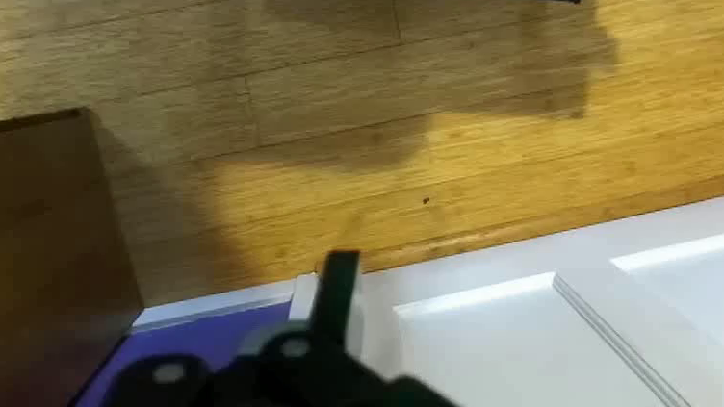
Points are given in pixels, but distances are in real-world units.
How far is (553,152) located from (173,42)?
75.1cm

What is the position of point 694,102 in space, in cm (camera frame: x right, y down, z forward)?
(66.6, -20.3, 136.5)

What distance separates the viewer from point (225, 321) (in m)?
1.269

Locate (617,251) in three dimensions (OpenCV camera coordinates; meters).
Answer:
(0.458, 0.086, 1.231)

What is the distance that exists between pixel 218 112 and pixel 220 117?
0.039 ft

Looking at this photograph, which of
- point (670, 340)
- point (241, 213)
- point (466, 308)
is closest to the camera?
point (670, 340)

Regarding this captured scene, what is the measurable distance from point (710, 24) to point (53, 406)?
1.309m

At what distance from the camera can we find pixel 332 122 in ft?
4.460

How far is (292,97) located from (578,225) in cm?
62.7

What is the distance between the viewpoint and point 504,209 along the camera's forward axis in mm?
1404

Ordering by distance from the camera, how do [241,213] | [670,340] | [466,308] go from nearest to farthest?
[670,340]
[466,308]
[241,213]

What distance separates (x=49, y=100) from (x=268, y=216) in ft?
1.463

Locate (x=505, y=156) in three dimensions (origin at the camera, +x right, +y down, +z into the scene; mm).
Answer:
(286, -94, 1381)

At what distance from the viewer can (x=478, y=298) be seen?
3.861 ft

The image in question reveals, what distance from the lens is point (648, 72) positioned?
1353mm

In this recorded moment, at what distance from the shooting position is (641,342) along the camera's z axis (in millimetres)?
869

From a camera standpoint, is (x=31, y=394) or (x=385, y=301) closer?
(x=31, y=394)

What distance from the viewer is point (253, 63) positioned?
1335 mm

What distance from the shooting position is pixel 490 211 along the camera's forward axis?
140.4 centimetres

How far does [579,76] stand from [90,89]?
92.2 cm

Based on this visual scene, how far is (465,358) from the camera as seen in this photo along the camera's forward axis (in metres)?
0.972

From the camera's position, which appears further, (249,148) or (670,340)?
(249,148)

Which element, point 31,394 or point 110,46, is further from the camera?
point 110,46
